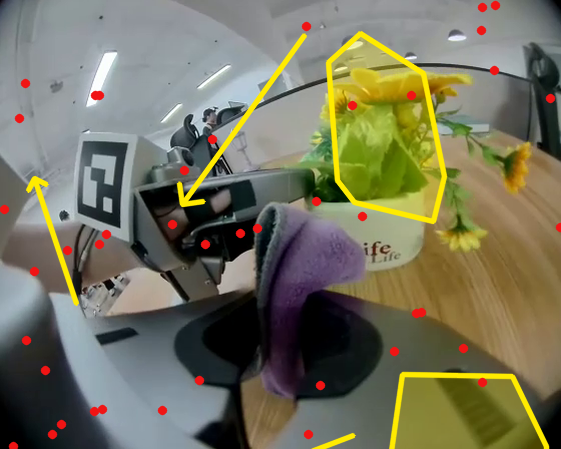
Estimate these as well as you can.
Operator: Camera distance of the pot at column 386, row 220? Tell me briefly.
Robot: About 10.6 cm.
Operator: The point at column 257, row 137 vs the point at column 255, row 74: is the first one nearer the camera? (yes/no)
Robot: Yes.
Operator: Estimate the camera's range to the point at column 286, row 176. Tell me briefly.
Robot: 11.4 cm.
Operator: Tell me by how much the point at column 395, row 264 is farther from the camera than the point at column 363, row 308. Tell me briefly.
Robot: The gap is 6.1 cm.
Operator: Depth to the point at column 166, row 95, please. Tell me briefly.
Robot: Approximately 312.2 cm.
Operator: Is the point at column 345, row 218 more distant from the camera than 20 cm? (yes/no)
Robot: No.
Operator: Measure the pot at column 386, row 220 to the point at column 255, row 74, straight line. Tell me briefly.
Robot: They're about 568.9 cm apart.
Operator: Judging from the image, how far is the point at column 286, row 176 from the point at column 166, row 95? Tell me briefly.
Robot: Approximately 626.0 cm.
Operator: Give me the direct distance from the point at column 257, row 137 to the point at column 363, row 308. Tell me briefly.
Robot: They're about 70.9 cm apart.
